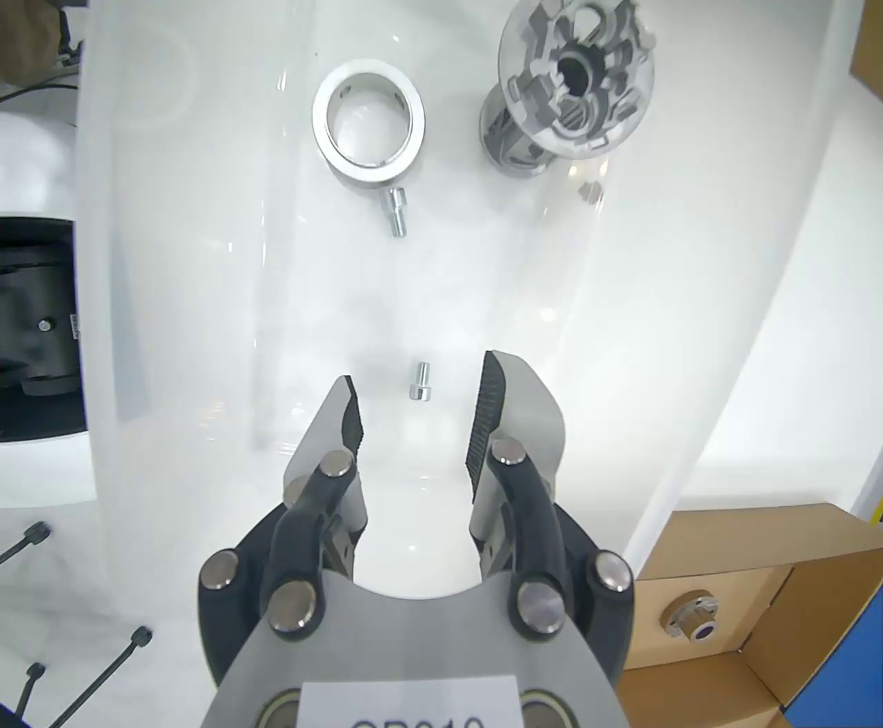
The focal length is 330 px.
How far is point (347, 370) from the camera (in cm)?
19.4
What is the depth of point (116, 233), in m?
0.16
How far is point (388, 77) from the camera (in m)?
0.14
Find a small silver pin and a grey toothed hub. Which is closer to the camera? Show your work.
Small silver pin: at (419, 382), depth ≈ 20.0 cm
Grey toothed hub: at (569, 83), depth ≈ 10.9 cm
Depths: 10.9 < 20.0
Closer to the camera: grey toothed hub
